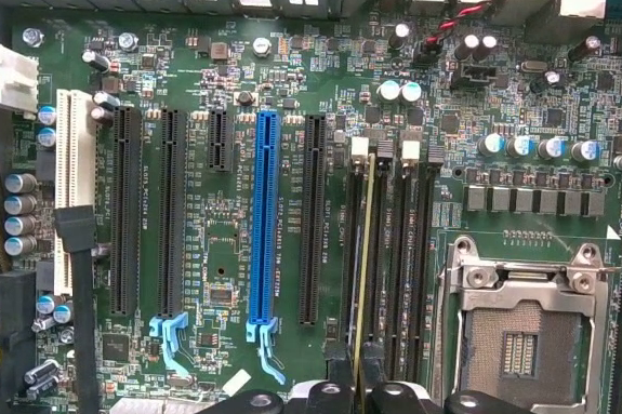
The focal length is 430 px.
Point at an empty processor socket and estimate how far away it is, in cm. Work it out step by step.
Position in the image: (523, 339)
Edges: (459, 330), (603, 337)
Span in pixels = √((603 - 459)² + (337 - 330)²) = 144 px
True span ≈ 6.5 cm
Distance from the camera = focal length × true span / span in pixels = 430 × 6.5 / 144 = 19.4 cm
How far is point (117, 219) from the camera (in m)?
0.181
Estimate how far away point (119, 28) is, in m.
0.185
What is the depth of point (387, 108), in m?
0.186
